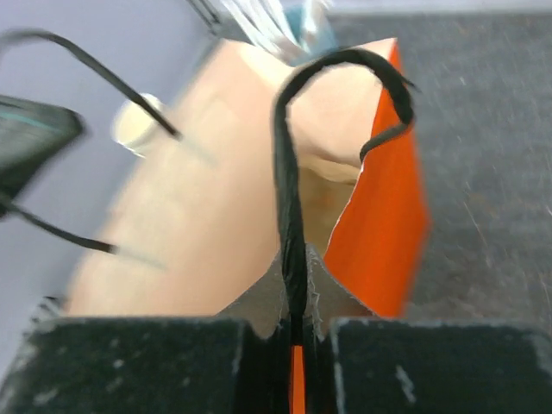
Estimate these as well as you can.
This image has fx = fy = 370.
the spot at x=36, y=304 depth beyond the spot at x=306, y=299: 693 millimetres
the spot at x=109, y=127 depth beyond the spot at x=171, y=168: 595 millimetres
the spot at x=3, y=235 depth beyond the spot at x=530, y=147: 270 millimetres
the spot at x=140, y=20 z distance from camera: 790 millimetres
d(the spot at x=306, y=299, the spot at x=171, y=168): 138 millimetres
